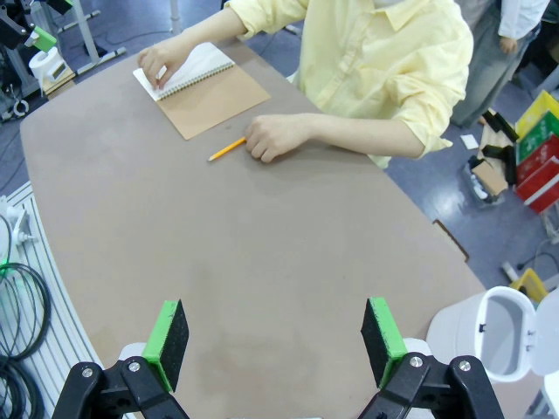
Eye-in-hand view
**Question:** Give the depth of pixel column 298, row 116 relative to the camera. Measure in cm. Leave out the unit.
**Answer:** 54.2

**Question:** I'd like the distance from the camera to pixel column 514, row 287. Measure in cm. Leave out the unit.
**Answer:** 129.8

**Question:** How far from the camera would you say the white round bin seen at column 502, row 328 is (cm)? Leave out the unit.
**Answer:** 40.4

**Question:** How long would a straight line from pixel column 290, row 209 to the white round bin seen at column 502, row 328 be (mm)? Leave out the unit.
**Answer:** 416

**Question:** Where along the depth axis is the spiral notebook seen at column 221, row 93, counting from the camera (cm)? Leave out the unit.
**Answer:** 63.4

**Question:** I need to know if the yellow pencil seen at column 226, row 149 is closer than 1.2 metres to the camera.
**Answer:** Yes.

